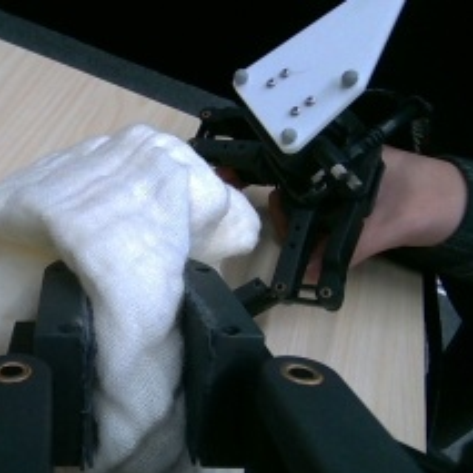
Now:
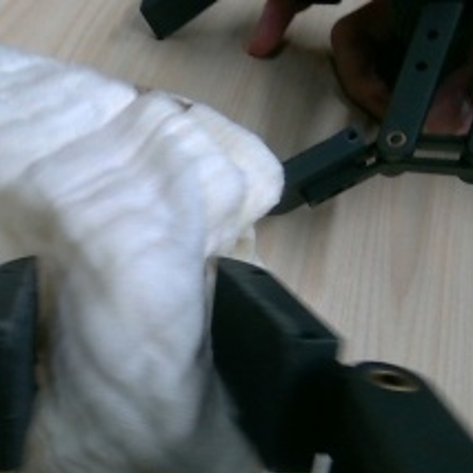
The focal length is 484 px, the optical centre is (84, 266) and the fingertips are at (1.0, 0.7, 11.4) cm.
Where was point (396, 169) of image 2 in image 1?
[288, 302]
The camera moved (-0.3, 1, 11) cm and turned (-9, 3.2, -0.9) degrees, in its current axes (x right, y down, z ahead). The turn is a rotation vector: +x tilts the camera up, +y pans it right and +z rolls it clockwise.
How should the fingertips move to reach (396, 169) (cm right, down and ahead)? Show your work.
In image 1: (288, 302)
Lens distortion: small
Corrected for the turn = (288, 302) rotated by (9, -3.2, 0.9) degrees = (257, 229)
Disparity in x = 257 - 396 = -139 px
Pixels from centre = 257 - 84 = 173 px
Depth = (focal length × move right - pixels from centre × move ahead) / disparity = (484 × (-0.3) - 173 × 11) / (-139) = (-145.2 - 1903) / (-139) = -2048.2 / (-139) = 14.7 cm
Right of the camera = (x - centre x) × depth / focal length = (396 - 84) × 14.7 / 484 = 9.5 cm
Down from the camera = (y - centre y) × depth / focal length = (169 - 266) × 14.7 / 484 = -2.9 cm
From the fingertips = (right, down, depth) - fingertips = (9.5, -2.9, 14.7) - (1.0, 0.7, 11.4) = (8.5, -3.6, 3.3) cm
Is that point where the fingertips would close? no
